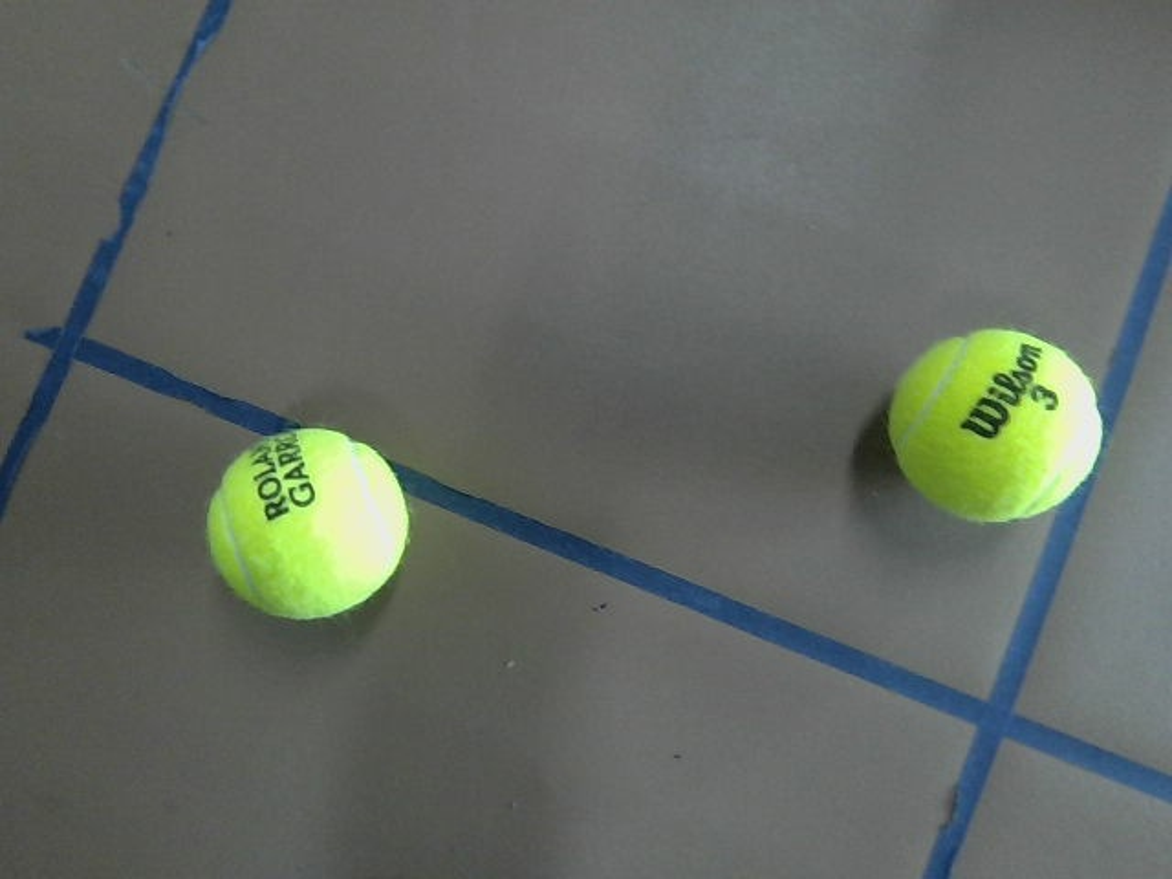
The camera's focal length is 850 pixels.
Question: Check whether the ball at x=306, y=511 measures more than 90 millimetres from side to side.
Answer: No

